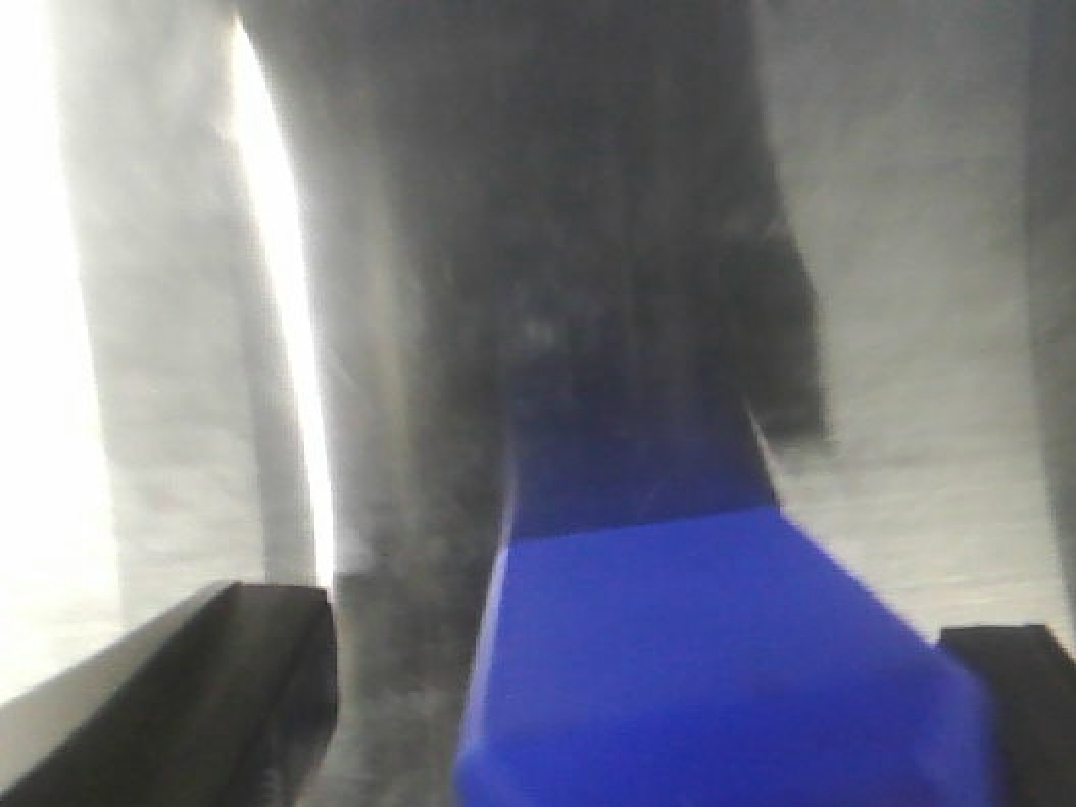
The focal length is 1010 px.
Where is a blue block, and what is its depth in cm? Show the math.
Pixel: (727, 775)
Endpoints: (462, 743), (991, 743)
Apparent span = 991 - 462 = 529 px
Physical span ≈ 4.1 cm
Depth = focal length × physical span / apparent span = 1010 × 4.1 / 529 = 7.8 cm
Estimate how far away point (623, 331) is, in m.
0.13
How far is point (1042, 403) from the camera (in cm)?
13.9
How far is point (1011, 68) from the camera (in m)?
0.13
